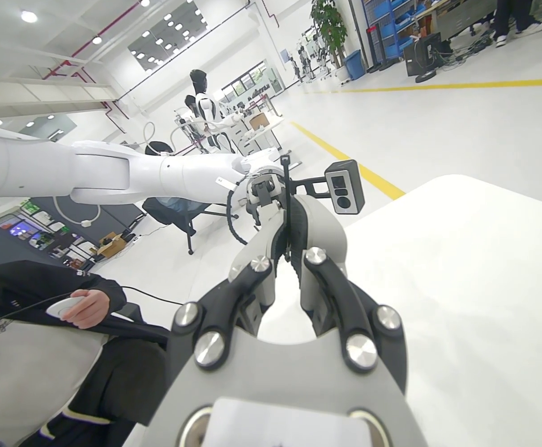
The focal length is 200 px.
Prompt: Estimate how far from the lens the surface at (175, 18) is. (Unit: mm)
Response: About 4800 mm.

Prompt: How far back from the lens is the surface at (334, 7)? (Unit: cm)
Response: About 362.2 cm.

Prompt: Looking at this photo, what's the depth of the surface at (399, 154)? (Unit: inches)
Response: About 65.1 in.

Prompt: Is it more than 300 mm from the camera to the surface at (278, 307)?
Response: Yep.

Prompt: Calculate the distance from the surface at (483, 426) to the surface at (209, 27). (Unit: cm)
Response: About 733.1 cm.

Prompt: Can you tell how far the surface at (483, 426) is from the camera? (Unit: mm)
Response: About 210 mm.

